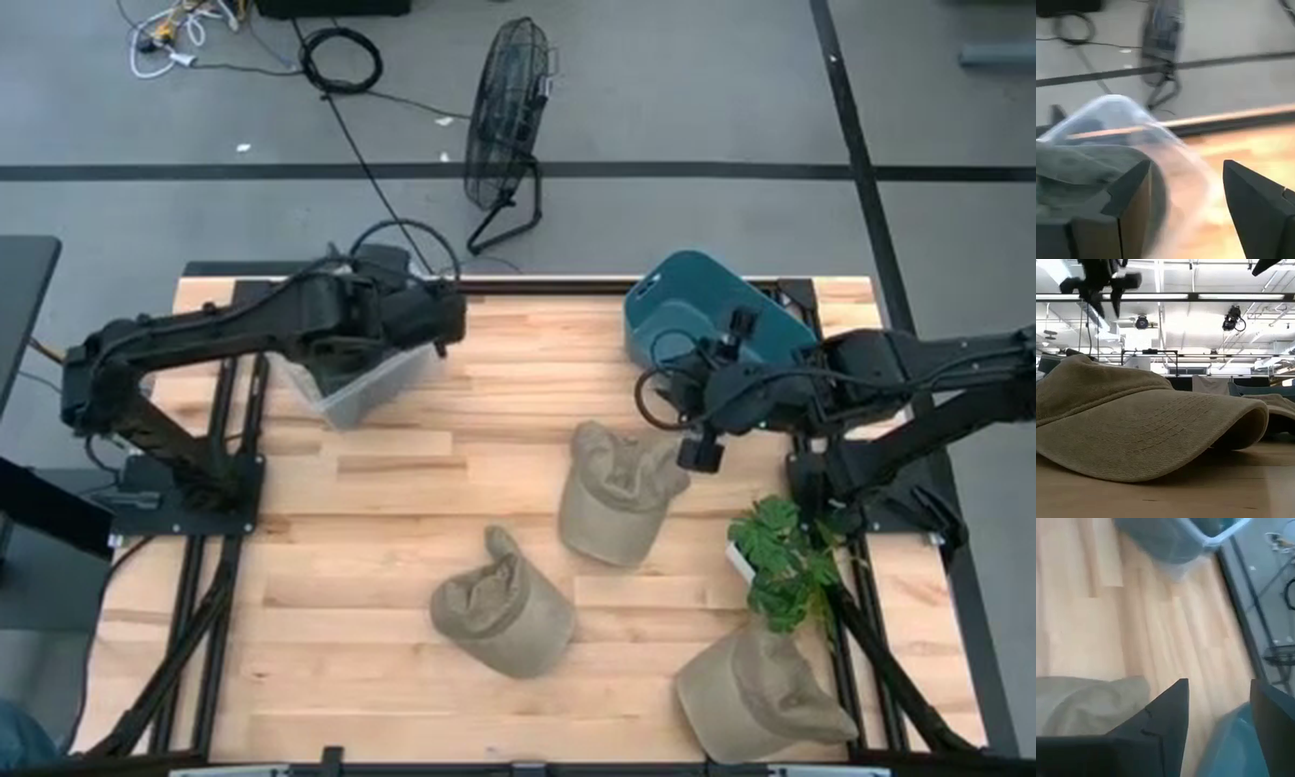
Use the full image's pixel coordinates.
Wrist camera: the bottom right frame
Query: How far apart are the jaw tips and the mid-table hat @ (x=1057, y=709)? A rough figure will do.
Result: approx. 27 cm
